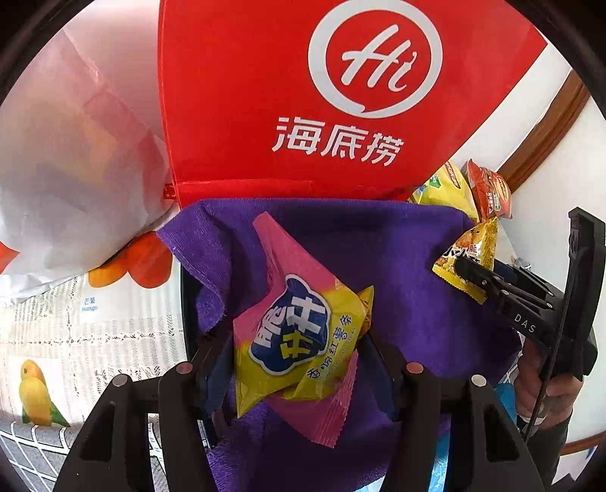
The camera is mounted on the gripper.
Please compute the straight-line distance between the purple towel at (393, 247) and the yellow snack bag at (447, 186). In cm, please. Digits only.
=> 13.8
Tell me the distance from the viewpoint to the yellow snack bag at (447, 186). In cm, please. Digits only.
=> 25.1
